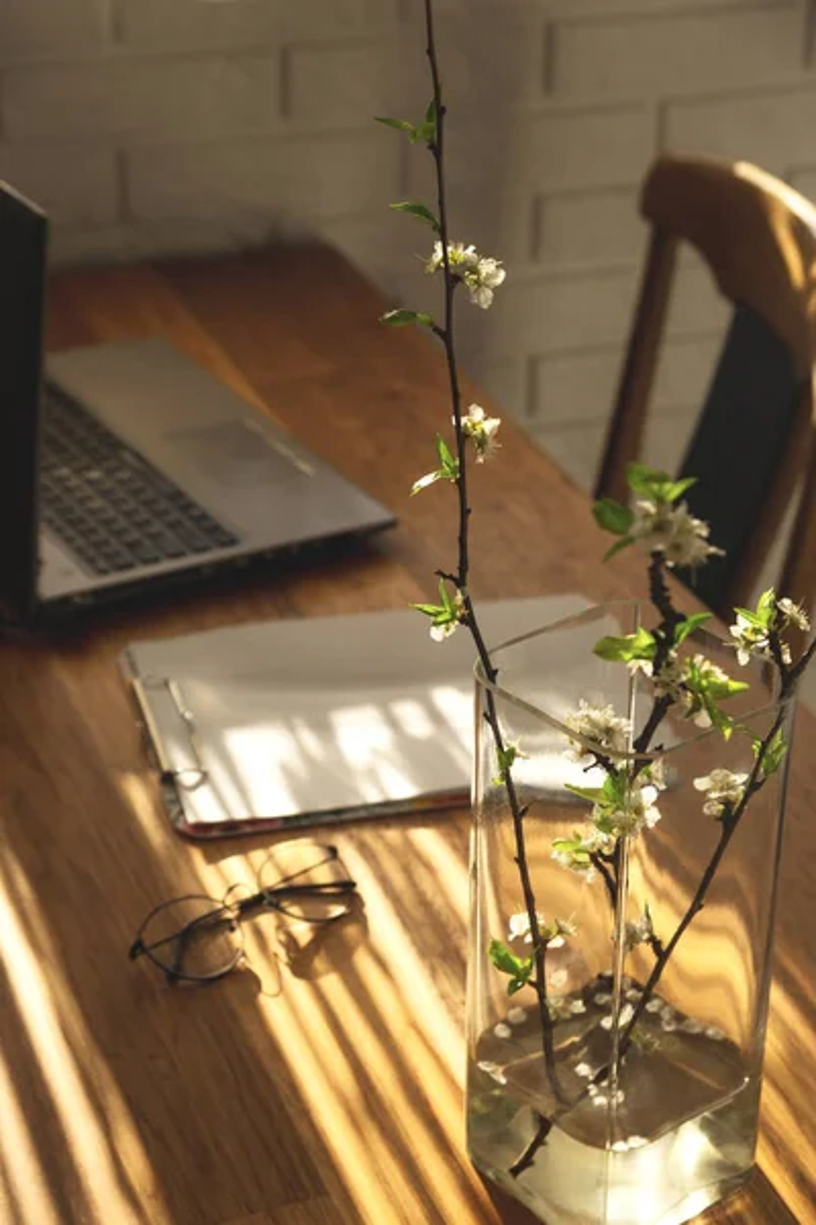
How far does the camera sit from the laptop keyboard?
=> 6.6 ft.
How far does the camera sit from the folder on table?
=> 5.8 ft.
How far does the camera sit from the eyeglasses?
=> 5.3 ft.
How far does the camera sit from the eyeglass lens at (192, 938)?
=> 5.2 ft.
